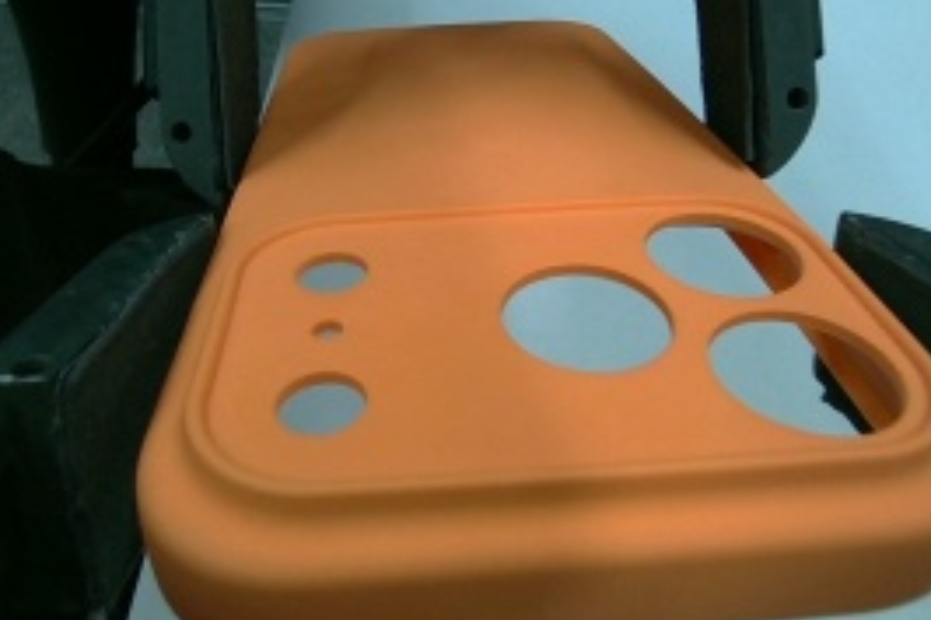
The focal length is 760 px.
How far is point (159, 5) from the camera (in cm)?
11.1
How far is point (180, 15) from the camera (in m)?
0.109
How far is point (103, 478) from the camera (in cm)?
6.4
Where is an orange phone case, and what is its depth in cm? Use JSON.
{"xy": [523, 492], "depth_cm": 5.6}
